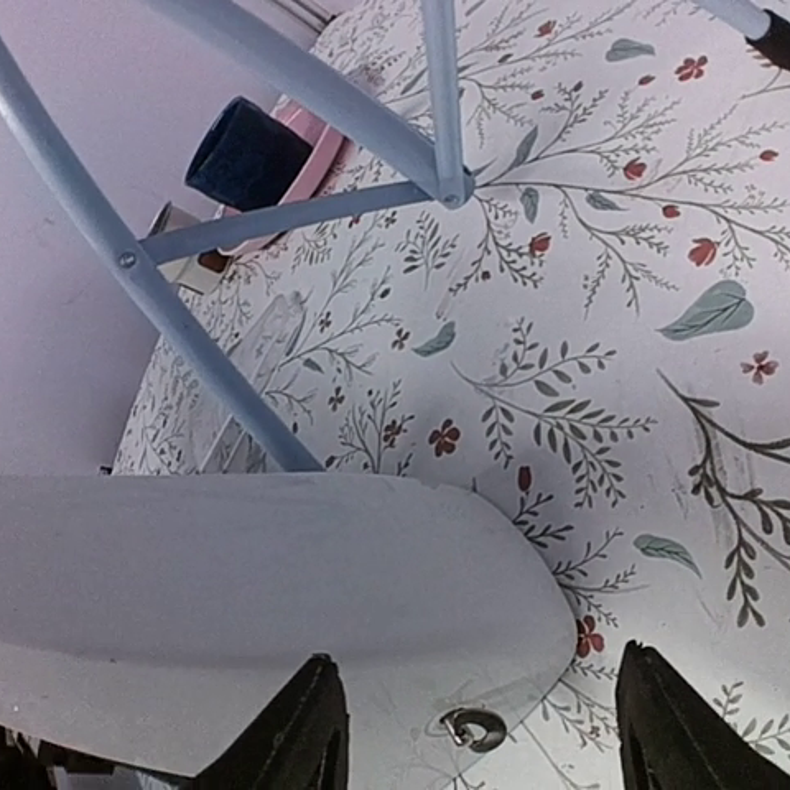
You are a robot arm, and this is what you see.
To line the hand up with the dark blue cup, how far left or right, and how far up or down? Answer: 178 millimetres to the left, 88 millimetres up
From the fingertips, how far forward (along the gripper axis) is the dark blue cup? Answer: 377 millimetres
